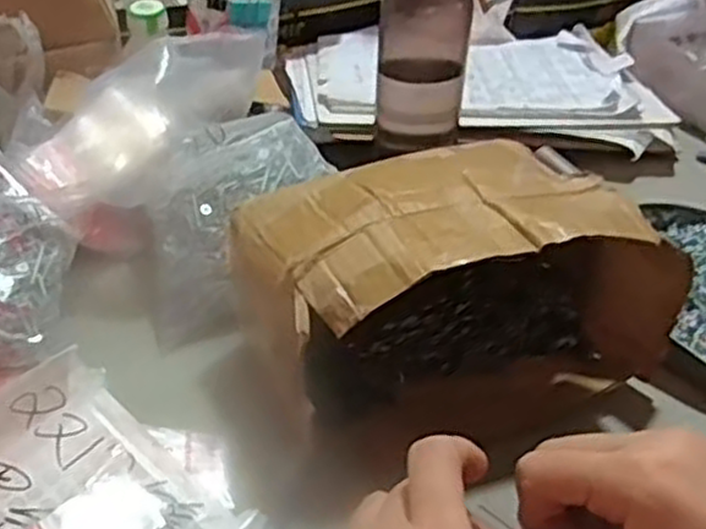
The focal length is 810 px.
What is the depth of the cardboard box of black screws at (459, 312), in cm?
49.4
